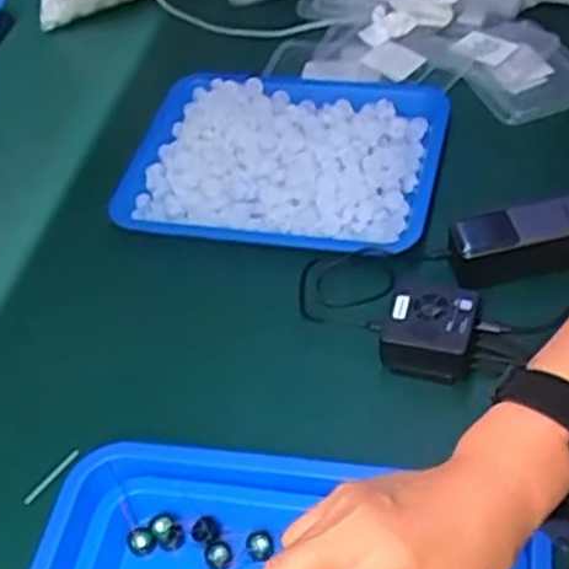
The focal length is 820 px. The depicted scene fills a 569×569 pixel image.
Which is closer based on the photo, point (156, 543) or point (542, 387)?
point (542, 387)

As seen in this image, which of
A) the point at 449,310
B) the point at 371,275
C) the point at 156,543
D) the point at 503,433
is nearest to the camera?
the point at 503,433

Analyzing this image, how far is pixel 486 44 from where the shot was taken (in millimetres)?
1009

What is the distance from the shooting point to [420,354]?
70.5 cm

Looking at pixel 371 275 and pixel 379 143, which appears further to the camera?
pixel 379 143

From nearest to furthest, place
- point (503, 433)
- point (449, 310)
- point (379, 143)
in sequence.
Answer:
point (503, 433) → point (449, 310) → point (379, 143)

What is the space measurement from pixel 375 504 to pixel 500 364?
396 mm

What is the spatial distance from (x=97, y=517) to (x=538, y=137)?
61.1 cm

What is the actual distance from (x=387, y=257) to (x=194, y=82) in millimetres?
333

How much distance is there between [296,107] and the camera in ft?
3.086

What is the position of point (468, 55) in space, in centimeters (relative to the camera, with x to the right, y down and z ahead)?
(22.4, -27.2, 100.1)

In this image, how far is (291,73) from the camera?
3.355ft

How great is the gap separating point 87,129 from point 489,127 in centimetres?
52.8

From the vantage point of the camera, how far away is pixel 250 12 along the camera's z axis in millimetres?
1049

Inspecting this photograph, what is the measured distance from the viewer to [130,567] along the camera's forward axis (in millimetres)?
626

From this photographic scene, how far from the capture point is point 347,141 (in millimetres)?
897

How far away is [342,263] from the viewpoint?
0.807 m

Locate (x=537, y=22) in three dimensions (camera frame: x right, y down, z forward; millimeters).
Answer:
(316, -322, 1032)

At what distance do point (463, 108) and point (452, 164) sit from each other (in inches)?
3.52

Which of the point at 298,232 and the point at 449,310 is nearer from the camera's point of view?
the point at 449,310

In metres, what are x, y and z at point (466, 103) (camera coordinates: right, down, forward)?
(0.209, -0.203, 0.943)

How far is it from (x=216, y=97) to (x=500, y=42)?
353 millimetres

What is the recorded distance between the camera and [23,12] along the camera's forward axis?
121.4 cm
